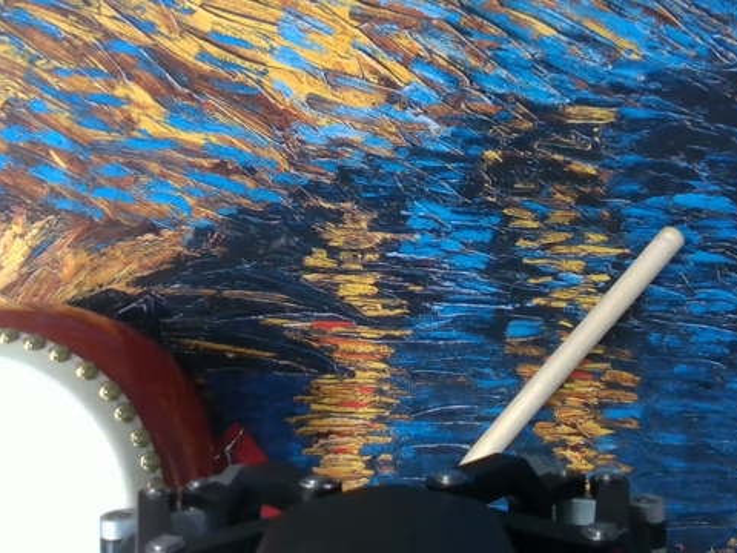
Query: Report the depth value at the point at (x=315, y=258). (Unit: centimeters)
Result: Estimated at 42.1 cm.
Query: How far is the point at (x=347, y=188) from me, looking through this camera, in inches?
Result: It's about 16.6 in away.
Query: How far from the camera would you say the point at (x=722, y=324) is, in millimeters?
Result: Estimated at 416 mm.
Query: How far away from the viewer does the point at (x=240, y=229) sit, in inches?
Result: The point at (x=240, y=229) sits about 16.6 in away.
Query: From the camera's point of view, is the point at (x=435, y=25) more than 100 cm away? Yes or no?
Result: No
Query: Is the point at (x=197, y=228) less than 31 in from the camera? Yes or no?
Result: Yes
